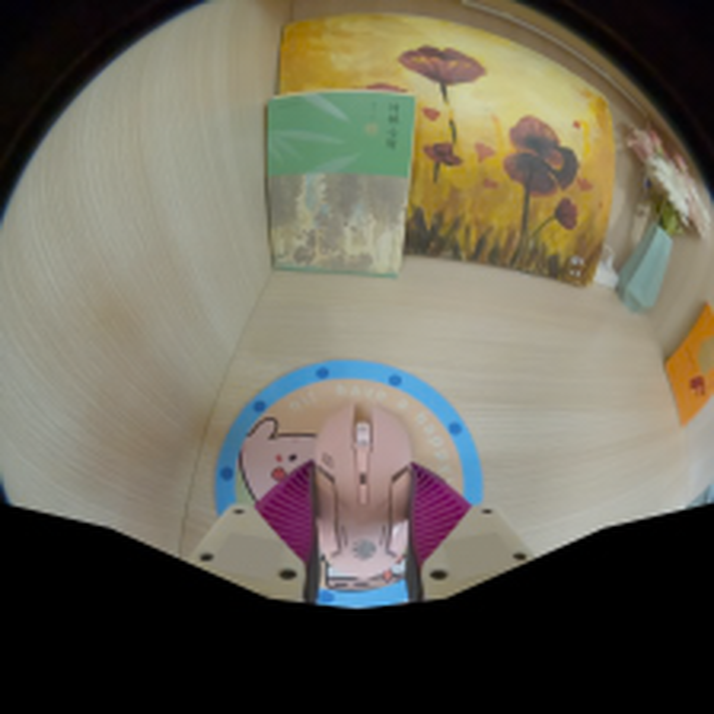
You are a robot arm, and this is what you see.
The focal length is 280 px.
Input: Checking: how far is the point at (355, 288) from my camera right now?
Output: It's roughly 33.1 cm from the lens.
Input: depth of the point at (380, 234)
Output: Roughly 30.7 cm.
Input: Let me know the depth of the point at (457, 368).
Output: Approximately 26.0 cm.
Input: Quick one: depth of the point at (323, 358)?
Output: It's roughly 26.9 cm from the lens.
